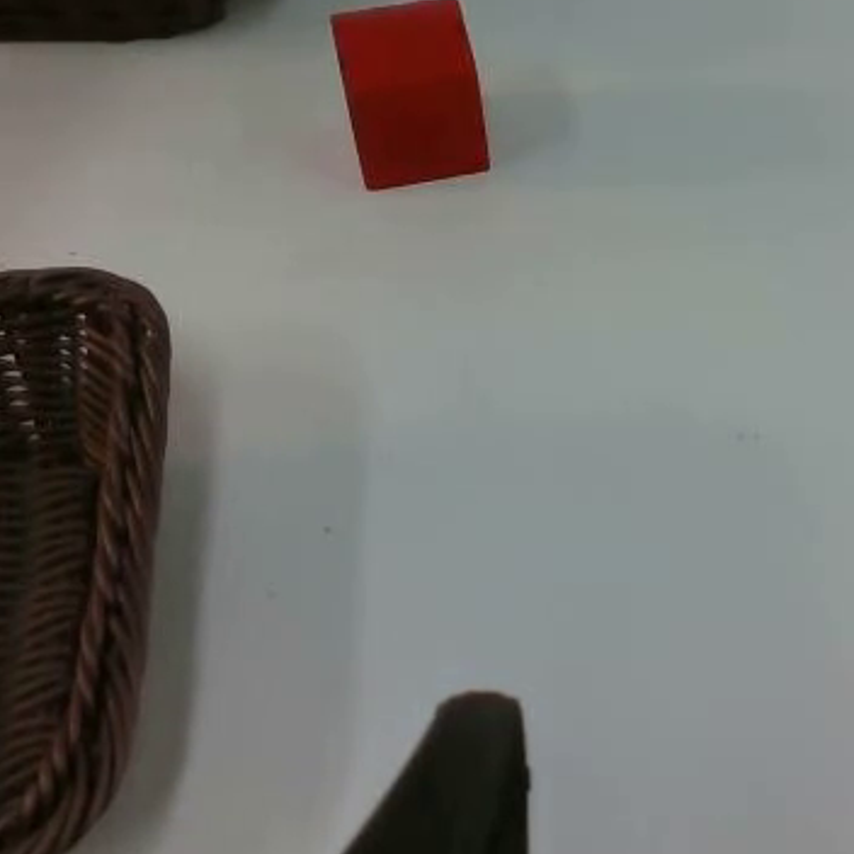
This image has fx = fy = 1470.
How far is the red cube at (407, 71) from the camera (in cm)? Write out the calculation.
Actual span ≈ 6.5 cm
Edge pixels: (395, 5), (429, 179)
Span in the image = √((429 − 395)² + (179 − 5)²) = 177 px
Distance from the camera = focal length × actual span ÷ span in the image = 1470 × 6.5 ÷ 177 = 54.0 cm
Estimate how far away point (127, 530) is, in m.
0.395
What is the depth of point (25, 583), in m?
0.446
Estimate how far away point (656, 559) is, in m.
0.453
